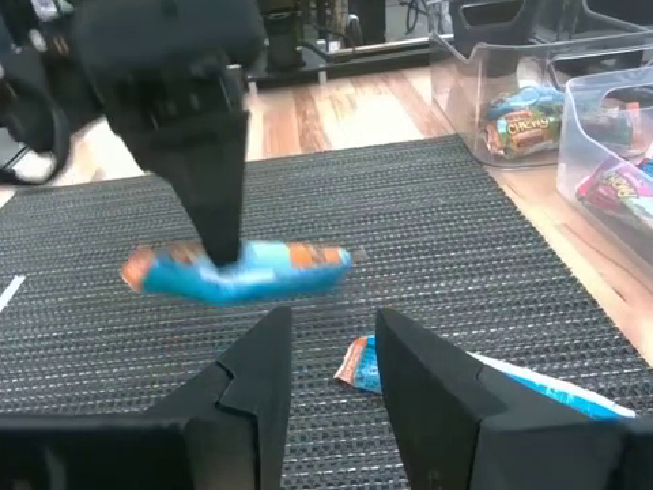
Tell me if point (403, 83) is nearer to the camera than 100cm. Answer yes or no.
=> Yes.
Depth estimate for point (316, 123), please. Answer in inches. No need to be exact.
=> 22in.
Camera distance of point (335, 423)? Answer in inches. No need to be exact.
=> 9in.
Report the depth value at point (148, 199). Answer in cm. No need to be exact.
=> 43cm.
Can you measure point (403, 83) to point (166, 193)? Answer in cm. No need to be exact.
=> 39cm.
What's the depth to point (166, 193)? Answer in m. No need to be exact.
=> 0.43m.
